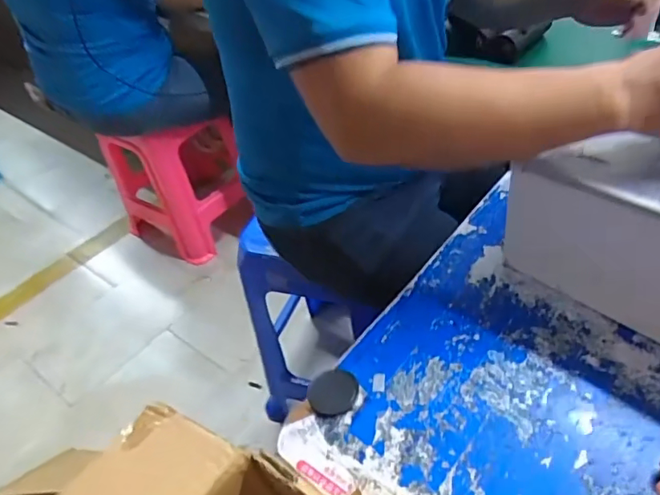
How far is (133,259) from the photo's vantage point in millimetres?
1838

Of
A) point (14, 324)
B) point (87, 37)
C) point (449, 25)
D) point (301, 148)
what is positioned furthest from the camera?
point (14, 324)

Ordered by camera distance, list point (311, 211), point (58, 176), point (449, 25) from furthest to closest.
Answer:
point (58, 176) → point (449, 25) → point (311, 211)

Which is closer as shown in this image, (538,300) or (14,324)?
(538,300)

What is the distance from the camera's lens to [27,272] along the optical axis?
185.0cm

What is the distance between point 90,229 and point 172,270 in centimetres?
52.9

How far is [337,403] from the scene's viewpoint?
517 mm

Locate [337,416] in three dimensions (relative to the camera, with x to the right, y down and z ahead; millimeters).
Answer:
(10, 165, 507)

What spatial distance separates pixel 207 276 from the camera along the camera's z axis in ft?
5.726

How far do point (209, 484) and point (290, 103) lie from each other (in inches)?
16.52

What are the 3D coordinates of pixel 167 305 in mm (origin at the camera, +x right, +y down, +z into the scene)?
(-494, 182, 1700)

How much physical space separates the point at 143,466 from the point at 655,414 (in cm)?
47.9

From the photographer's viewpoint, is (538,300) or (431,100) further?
(538,300)

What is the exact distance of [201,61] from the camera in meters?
1.406

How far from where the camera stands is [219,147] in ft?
6.078

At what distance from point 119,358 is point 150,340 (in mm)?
120

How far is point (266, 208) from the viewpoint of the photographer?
80.4 cm

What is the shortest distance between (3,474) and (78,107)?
898 mm

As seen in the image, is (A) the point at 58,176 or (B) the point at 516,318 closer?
(B) the point at 516,318

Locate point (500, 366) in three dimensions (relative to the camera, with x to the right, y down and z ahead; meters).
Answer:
(0.177, 0.123, 0.514)

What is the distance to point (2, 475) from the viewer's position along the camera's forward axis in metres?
1.300

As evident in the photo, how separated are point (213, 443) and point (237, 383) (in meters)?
0.951

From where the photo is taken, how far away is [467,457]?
0.457 metres
